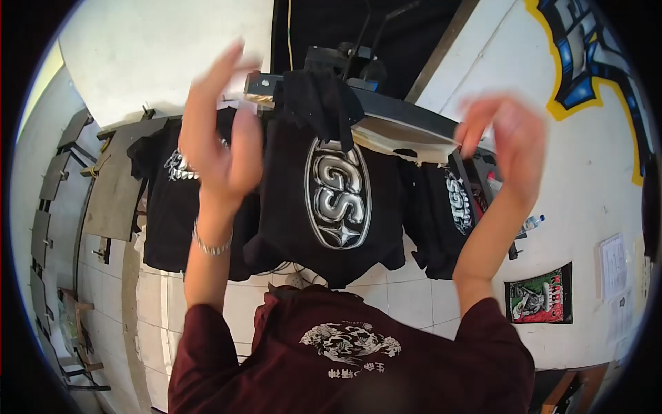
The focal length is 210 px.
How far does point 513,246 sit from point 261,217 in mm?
1184

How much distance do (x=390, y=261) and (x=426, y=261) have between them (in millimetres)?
176

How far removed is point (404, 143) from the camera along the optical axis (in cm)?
32.9

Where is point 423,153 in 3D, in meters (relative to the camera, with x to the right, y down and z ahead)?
(0.141, -0.085, 0.311)

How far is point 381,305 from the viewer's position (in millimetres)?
1331

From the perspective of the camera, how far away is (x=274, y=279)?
1256mm

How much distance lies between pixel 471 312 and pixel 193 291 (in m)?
0.429

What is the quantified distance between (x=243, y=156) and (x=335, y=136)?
14.6 cm

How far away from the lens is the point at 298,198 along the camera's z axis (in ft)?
1.850

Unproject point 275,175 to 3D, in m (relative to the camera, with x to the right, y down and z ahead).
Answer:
(-0.166, -0.088, 0.569)

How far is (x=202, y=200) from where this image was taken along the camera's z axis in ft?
0.653

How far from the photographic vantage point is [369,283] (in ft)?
4.515

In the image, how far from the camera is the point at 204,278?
0.247 meters

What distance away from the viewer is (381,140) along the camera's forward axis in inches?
12.37

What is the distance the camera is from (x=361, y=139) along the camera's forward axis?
28.9cm

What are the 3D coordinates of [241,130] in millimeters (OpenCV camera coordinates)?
(-63, -52, 126)
